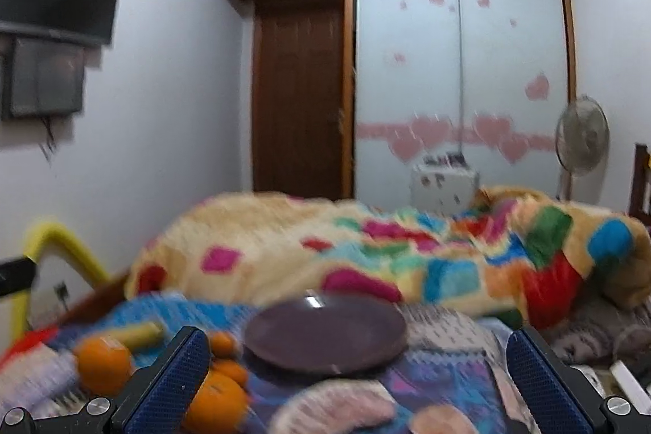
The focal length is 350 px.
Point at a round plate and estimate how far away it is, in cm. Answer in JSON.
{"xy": [318, 333], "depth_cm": 41.4}
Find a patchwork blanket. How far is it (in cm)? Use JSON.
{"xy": [524, 250], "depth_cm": 79.2}
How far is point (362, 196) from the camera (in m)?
2.294
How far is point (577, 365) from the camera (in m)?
0.585
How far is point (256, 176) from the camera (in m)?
2.956
